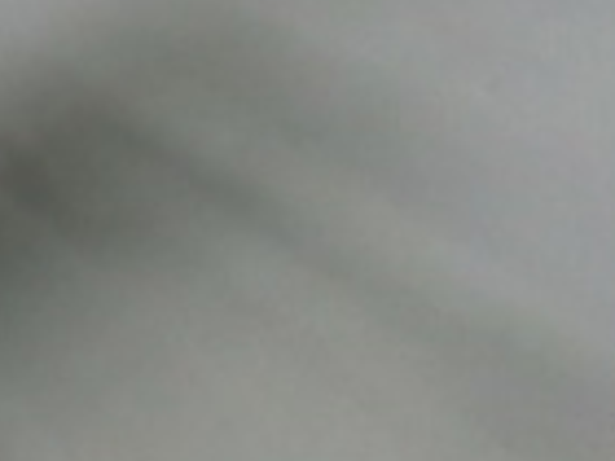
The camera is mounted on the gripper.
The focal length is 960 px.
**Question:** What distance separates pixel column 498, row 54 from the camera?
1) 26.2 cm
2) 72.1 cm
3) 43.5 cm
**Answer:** 1) 26.2 cm

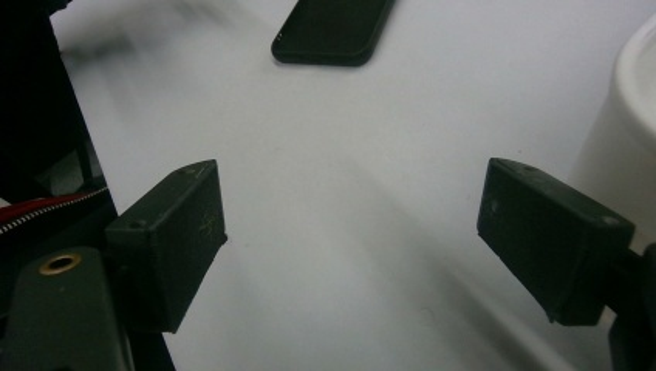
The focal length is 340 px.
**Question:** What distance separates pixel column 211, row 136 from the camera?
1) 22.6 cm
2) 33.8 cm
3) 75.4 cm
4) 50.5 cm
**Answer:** 1) 22.6 cm

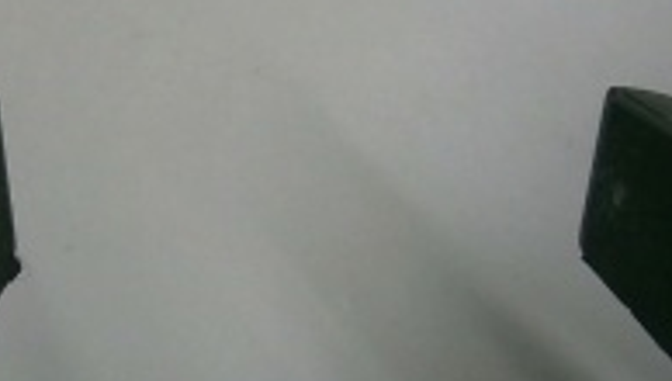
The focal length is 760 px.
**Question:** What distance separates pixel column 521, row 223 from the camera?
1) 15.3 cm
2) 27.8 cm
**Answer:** 1) 15.3 cm

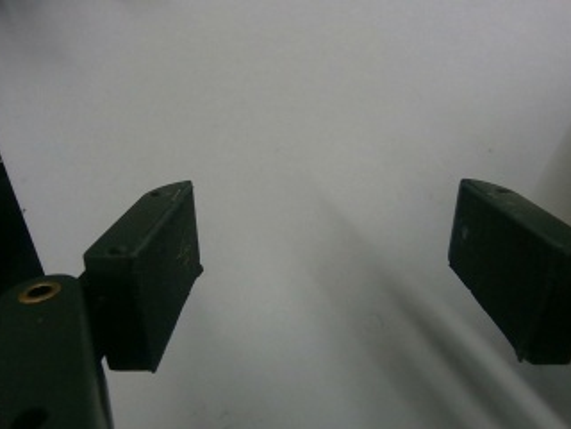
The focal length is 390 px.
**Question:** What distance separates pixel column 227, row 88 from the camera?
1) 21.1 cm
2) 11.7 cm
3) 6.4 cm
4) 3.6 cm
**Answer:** 1) 21.1 cm

